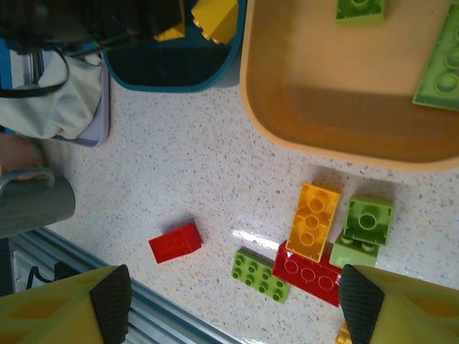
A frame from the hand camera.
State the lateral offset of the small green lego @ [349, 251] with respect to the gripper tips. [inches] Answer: Right by 3.6 in
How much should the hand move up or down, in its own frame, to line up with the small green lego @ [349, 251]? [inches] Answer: Down by 3.0 in
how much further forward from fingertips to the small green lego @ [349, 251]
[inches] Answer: Around 3.9 in
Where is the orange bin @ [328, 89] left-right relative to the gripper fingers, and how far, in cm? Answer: Right by 8.0 cm
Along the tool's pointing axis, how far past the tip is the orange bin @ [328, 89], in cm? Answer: Around 17.4 cm
